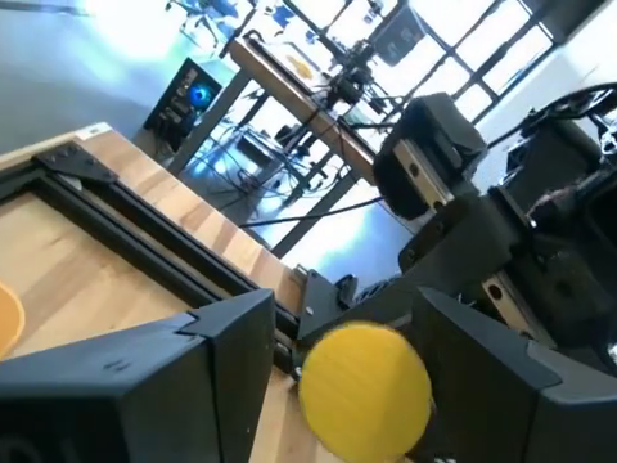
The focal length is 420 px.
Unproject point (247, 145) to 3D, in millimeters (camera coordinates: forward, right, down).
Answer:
(2559, -375, -523)

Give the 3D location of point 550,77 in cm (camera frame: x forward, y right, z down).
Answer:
(405.6, 236.2, -149.8)

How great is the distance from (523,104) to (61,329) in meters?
4.70

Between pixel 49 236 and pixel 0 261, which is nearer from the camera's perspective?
pixel 0 261

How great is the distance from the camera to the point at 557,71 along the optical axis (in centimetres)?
403.3

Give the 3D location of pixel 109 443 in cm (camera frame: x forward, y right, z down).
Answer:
(3.6, -1.8, 1.9)

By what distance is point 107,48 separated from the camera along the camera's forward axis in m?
2.72

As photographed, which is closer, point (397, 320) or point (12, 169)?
point (397, 320)

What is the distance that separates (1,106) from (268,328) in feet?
6.88

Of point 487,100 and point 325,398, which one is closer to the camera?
point 325,398

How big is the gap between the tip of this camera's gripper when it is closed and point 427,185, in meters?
0.09

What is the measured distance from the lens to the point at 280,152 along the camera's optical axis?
8.795 ft

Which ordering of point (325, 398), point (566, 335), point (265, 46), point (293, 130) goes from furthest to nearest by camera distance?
1. point (293, 130)
2. point (265, 46)
3. point (566, 335)
4. point (325, 398)

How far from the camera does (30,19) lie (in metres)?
2.33

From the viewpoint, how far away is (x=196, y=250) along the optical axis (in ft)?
1.50

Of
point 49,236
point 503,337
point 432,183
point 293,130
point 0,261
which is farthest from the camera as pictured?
point 293,130

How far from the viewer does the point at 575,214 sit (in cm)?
14.8

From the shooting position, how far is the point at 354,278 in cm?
62.1

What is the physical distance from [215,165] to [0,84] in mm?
1013

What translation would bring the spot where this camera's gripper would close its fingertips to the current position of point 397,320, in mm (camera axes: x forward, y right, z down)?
(40, 22, 12)

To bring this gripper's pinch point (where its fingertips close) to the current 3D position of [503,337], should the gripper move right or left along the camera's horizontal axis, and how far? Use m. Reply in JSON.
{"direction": "right", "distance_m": 0.026}

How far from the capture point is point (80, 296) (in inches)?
13.35

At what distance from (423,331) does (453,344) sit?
0.01 metres

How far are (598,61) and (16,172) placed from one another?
4917mm

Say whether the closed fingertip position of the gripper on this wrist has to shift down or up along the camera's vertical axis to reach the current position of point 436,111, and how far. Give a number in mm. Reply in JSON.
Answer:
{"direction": "up", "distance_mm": 69}

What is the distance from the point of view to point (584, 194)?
145 mm

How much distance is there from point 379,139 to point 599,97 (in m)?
1.50
